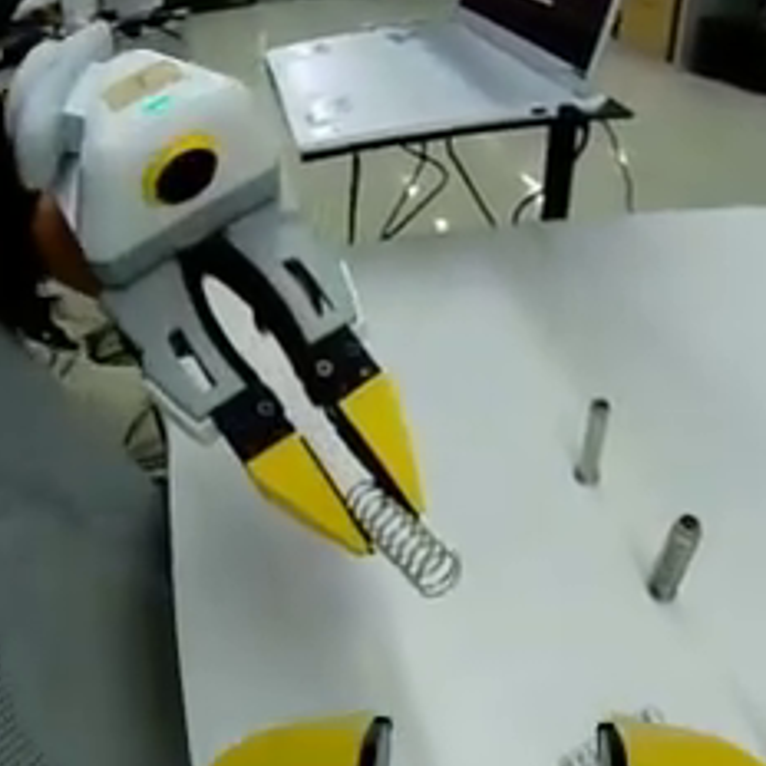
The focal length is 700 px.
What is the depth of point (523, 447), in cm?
44.1
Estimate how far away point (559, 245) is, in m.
0.649
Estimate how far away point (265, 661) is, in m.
0.319
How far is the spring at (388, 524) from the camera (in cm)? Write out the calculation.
Physical size: about 4.6 cm
Edges: (353, 489), (452, 587)
Size in pixels = sqrt((452 - 353)^2 + (587 - 489)^2) = 139 px
Depth = focal length * physical size / size in pixels = 700 * 4.6 / 139 = 23.2 cm
